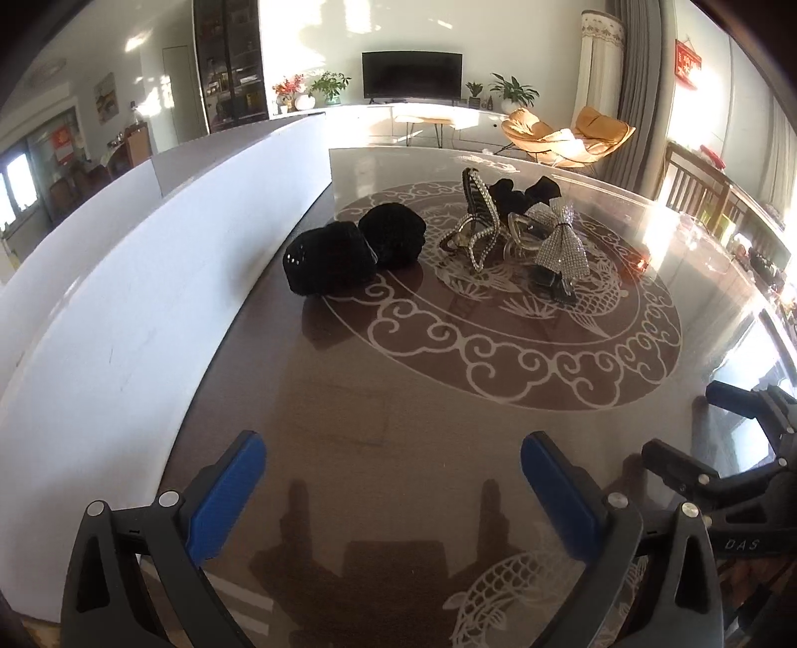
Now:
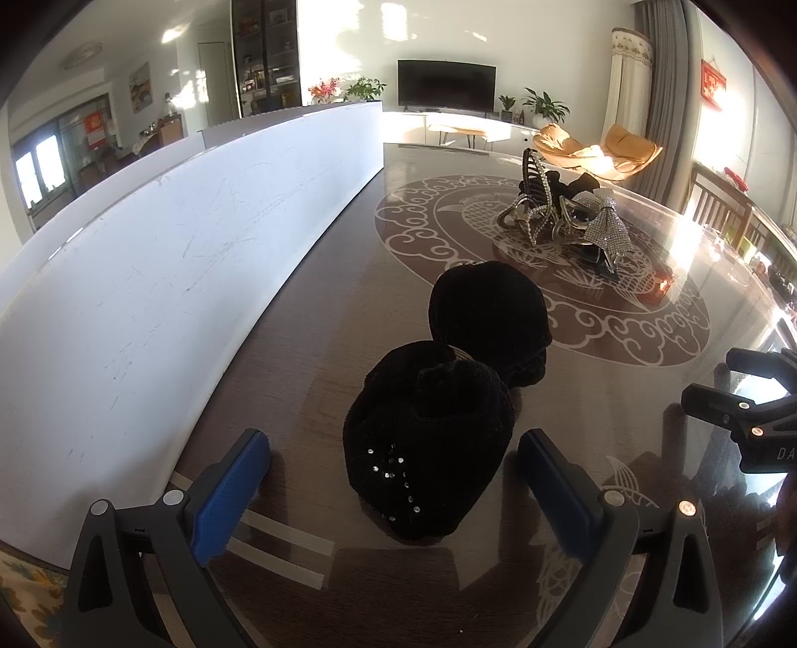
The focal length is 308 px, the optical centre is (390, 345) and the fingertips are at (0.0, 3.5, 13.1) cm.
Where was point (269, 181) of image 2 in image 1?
[190, 249]
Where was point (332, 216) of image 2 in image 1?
[269, 254]
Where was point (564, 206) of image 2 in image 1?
[513, 225]
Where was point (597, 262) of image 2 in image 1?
[551, 285]
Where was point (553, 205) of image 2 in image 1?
[501, 224]
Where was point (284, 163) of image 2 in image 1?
[209, 219]
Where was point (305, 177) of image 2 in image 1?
[232, 228]
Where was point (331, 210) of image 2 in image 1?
[267, 248]
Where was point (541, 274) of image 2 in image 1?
[485, 309]
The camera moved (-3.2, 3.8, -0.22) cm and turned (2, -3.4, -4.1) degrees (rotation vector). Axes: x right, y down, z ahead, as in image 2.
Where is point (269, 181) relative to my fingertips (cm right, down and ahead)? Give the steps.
Match in image 1: (190, 249)
Lens distortion: too large to triangulate
Estimated depth ≈ 14.4 cm
Right of the camera ≈ -6.7 cm
Down from the camera ≈ -9.2 cm
From the fingertips = (right, down, depth) - fingertips = (-6.7, -9.2, 14.4) - (0.0, 3.5, 13.1) = (-6.7, -12.7, 1.3) cm
Between the fingers? no
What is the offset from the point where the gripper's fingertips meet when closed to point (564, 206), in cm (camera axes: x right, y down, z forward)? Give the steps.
Match in image 1: (513, 225)
Lens distortion: too large to triangulate
Estimated depth ≈ 20.1 cm
Right of the camera ≈ 14.1 cm
Down from the camera ≈ -11.3 cm
From the fingertips = (right, down, depth) - fingertips = (14.1, -11.3, 20.1) - (0.0, 3.5, 13.1) = (14.1, -14.8, 7.0) cm
Between the fingers? no
